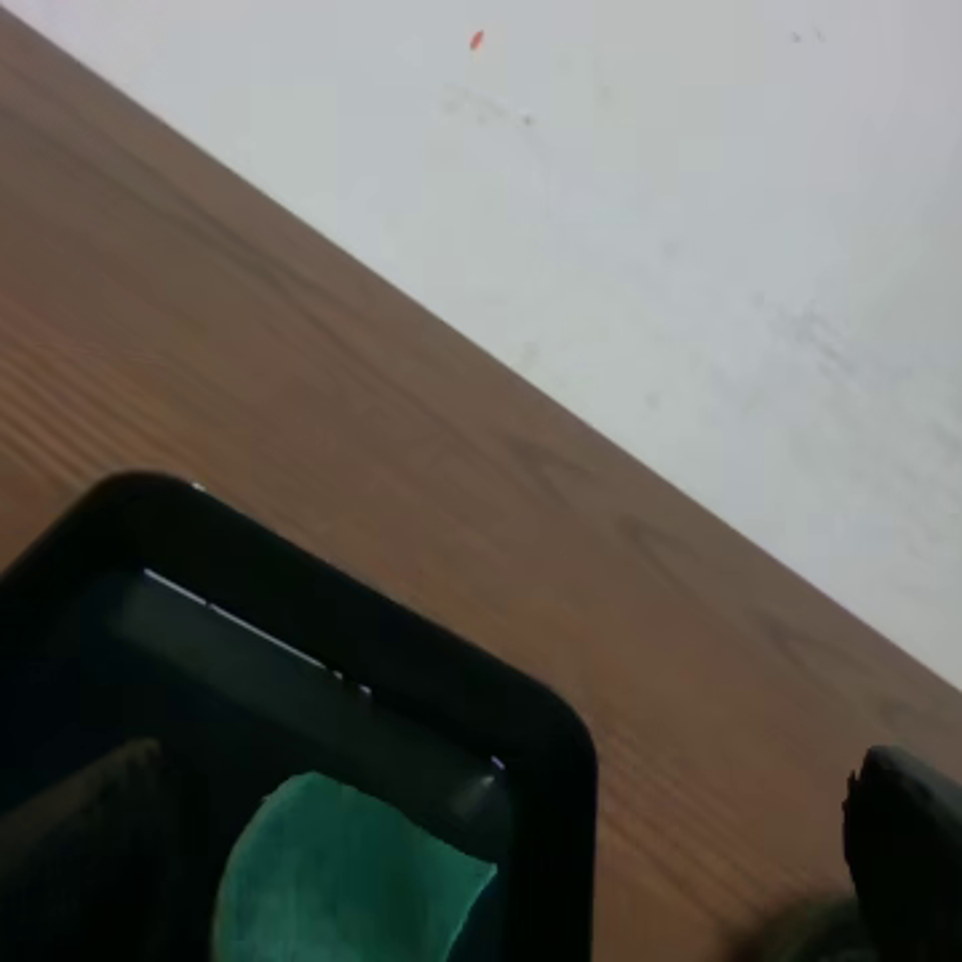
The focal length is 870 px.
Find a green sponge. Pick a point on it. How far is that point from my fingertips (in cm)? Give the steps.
Where the fingertips would meet: at (506, 788), depth ≈ 9.5 cm
Green sponge: at (351, 891), depth ≈ 22.4 cm
Forward = object depth - fingertip depth = 22.4 - 9.5 = 12.9 cm
Right of the fingertips ≈ -4.1 cm
Down from the fingertips ≈ 7.3 cm
Total distance = sqrt(forward^2 + right^2 + down^2) = sqrt(12.9^2 + (-4.1)^2 + 7.3^2) = 15.4 cm
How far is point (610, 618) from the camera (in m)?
0.45
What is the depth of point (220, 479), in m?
0.36
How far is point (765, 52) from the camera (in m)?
0.50
